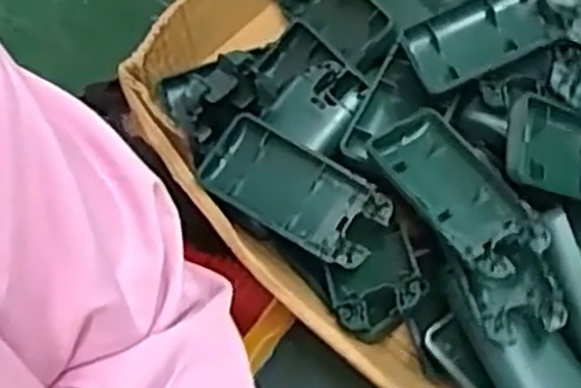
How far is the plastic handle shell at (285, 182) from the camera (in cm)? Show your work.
Edges: (206, 156), (369, 249)
Physical size ≈ 9.5 cm
Size in pixels = √((369 - 206)² + (249 - 156)²) = 188 px
Focal length ≈ 790 px
Distance from the camera = focal length × physical size / size in pixels = 790 × 9.5 / 188 = 39.9 cm
